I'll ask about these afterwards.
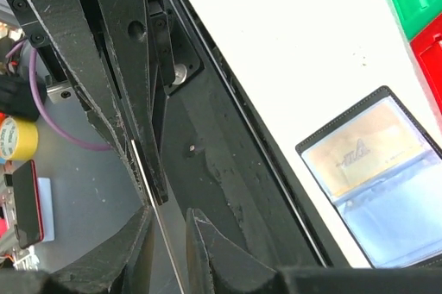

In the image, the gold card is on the right.
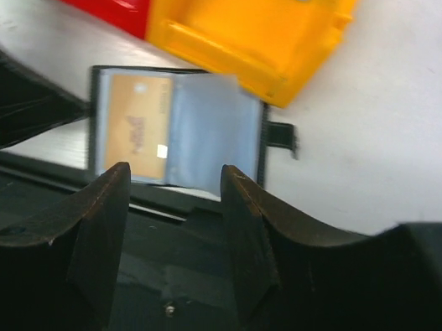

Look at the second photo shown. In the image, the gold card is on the left.
